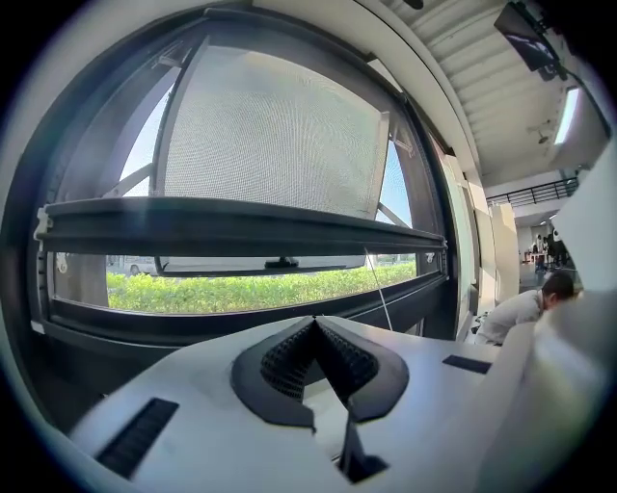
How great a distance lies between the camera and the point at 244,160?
1.213 ft

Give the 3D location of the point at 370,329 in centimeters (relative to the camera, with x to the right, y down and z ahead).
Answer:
(3.7, 5.3, 8.0)

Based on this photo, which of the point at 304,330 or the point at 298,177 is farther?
the point at 298,177

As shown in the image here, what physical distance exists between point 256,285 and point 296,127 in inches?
37.35

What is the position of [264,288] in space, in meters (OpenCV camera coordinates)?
(-0.335, 0.308, 0.991)

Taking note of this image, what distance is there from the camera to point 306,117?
40.3 centimetres

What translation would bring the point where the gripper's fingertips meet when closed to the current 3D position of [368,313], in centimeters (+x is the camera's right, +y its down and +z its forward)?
(7.3, 4.4, 7.8)

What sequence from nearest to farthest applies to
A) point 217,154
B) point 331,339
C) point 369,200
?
1. point 331,339
2. point 217,154
3. point 369,200

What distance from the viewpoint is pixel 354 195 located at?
0.58 m

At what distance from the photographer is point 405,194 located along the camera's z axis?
52.4 centimetres

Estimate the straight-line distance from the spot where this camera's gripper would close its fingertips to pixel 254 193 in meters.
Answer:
0.41

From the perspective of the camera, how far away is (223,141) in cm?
32.4

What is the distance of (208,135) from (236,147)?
91mm

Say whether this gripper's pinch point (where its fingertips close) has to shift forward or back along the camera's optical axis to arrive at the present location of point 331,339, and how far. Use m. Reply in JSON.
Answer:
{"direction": "back", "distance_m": 0.027}

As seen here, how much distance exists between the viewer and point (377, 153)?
563mm

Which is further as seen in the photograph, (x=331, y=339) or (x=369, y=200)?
(x=369, y=200)

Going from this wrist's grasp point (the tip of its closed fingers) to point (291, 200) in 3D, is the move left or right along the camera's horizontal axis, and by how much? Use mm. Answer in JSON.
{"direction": "left", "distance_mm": 74}

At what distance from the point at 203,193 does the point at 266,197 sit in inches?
7.32

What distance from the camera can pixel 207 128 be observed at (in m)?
0.29

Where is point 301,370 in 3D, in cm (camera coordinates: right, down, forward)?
(-0.7, 8.6, 8.2)

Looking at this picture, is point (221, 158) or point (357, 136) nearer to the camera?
point (221, 158)

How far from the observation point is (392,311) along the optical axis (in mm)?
215

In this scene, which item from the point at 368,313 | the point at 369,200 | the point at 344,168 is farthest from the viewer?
the point at 369,200

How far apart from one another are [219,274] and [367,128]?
0.81m

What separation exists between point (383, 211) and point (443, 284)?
36.9 centimetres

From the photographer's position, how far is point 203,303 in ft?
2.70
